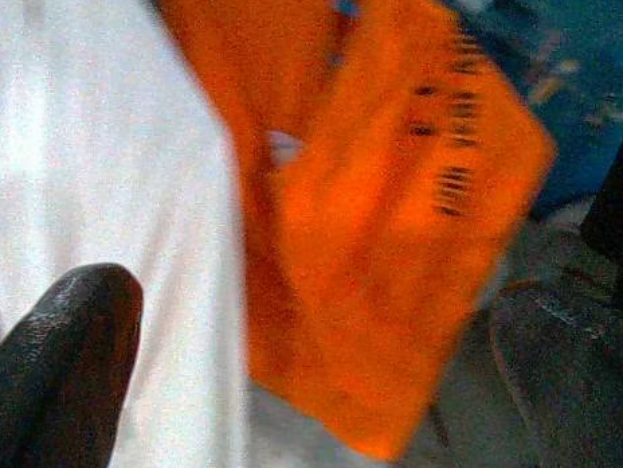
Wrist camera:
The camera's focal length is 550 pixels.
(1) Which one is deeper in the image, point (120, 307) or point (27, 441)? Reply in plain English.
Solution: Point (120, 307) is the more distant one.
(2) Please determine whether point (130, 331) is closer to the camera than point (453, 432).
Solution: yes
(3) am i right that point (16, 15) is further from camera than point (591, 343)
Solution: yes
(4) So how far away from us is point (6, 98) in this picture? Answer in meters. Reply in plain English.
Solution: About 0.347 m from the camera.
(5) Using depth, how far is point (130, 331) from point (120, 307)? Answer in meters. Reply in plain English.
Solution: About 0.007 m.
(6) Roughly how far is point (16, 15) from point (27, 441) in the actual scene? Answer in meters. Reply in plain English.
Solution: 0.349 m
